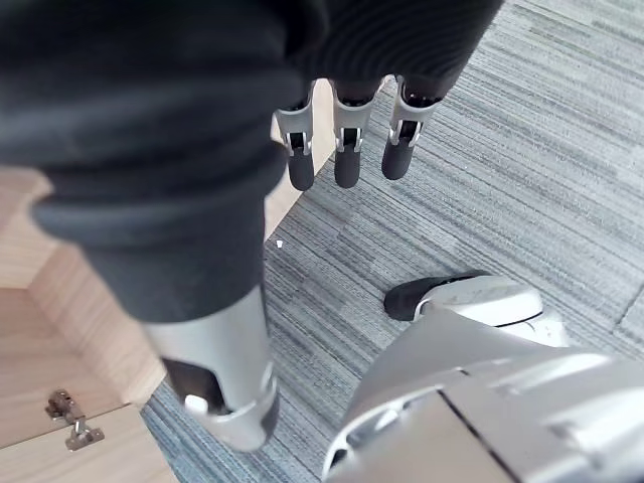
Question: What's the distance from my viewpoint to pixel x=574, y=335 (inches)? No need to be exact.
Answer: 20

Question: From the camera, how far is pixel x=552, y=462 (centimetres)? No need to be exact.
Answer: 8

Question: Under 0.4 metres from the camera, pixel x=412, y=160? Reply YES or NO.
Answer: NO.

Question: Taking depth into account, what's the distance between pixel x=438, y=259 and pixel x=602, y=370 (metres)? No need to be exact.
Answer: 0.48

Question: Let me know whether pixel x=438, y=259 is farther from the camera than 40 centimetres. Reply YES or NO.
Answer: YES.

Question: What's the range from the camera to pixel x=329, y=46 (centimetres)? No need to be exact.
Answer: 6

